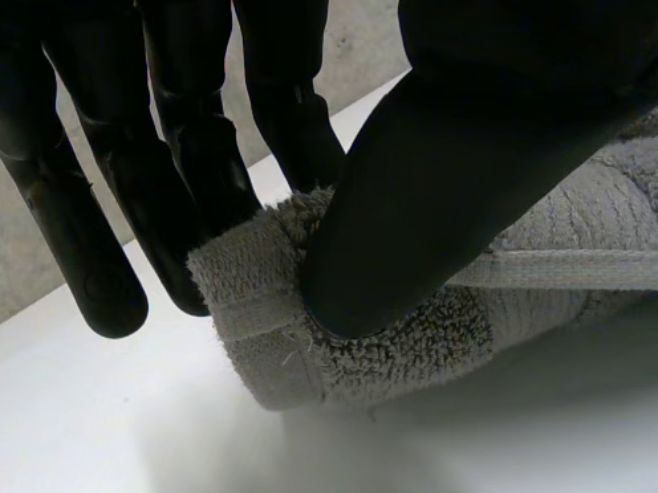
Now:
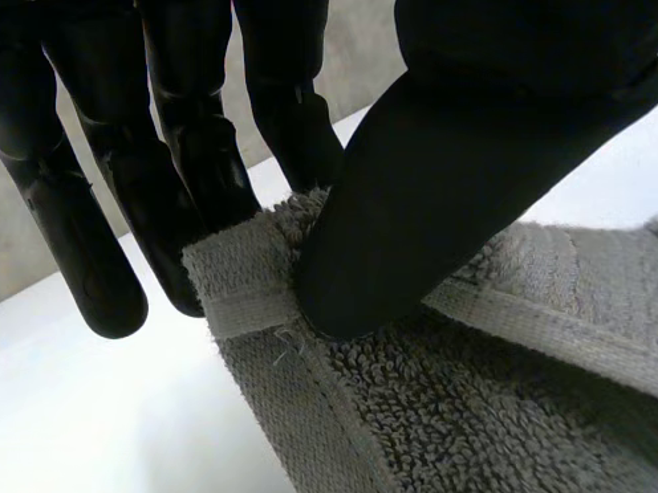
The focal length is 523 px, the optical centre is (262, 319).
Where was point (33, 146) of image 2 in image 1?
on the gripper
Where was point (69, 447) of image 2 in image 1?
out of view
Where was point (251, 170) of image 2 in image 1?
hidden
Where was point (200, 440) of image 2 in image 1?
out of view
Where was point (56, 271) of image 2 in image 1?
out of view
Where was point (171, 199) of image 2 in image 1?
moved
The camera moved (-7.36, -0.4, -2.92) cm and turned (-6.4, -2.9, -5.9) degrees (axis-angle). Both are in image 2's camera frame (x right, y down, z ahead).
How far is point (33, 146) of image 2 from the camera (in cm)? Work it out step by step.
Match in image 1: it moves with the camera, so can't triangulate
Depth ~ 12.1 cm
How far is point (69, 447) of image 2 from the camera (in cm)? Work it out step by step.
Match in image 1: out of view, so can't triangulate
Depth ~ 33.7 cm
